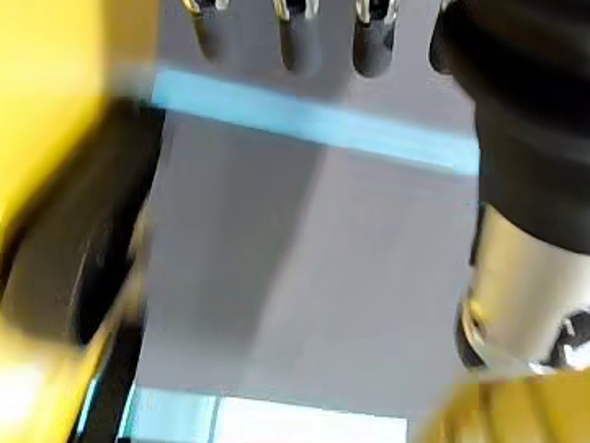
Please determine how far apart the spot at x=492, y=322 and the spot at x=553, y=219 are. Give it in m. 0.038 m
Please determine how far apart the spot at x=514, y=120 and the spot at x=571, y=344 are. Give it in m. 0.060 m
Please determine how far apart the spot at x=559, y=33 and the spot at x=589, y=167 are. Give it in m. 0.021 m
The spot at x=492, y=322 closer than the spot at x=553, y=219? no
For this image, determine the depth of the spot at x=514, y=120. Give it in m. 0.069 m
